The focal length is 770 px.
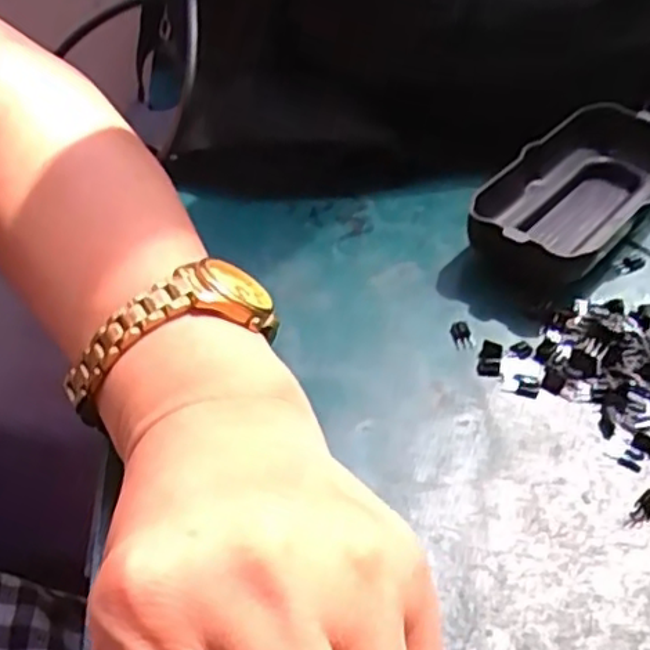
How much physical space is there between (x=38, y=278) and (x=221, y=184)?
0.117 meters

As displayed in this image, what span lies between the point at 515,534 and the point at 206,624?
12.5 cm

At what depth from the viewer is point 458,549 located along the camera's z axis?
0.759 feet

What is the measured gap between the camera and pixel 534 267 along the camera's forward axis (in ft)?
0.982

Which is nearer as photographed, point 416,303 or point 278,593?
point 278,593

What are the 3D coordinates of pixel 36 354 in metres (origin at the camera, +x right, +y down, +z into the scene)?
(-0.260, 0.027, 0.676)

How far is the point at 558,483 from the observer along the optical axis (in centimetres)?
24.9

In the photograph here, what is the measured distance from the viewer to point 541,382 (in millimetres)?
276

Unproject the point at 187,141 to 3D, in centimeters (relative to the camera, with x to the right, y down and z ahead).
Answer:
(-6.2, -8.3, 34.5)

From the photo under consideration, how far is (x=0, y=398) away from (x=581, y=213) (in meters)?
0.559

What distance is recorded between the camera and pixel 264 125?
34.1cm

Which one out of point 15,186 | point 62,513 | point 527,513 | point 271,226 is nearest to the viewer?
point 527,513

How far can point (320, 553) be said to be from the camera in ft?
0.485

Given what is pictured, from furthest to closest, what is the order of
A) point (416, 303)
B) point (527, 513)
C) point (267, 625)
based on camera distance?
point (416, 303) → point (527, 513) → point (267, 625)

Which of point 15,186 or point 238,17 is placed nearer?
point 15,186

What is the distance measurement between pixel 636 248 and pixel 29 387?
549mm

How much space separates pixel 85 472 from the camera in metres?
0.748

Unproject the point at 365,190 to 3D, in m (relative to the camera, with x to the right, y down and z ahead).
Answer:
(0.018, -0.061, 0.353)

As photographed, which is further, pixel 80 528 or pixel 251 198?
pixel 80 528

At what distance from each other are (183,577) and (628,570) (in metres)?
0.144

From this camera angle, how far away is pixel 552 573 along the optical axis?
0.749 feet

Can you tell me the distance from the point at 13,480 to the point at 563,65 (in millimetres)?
641

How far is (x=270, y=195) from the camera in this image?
35.2cm
